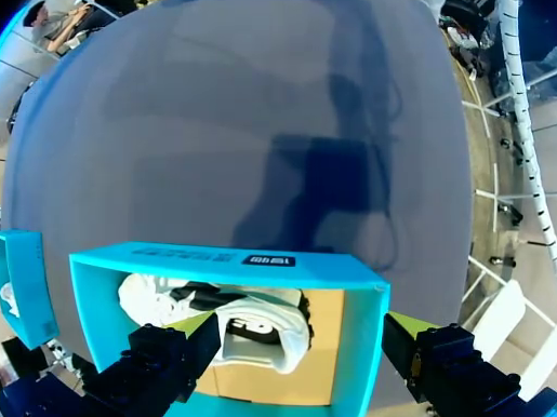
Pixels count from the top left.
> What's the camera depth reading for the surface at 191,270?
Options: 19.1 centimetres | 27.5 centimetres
19.1 centimetres
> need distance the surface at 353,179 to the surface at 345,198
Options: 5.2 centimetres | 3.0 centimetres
3.0 centimetres
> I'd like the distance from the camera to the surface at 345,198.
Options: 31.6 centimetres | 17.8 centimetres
31.6 centimetres
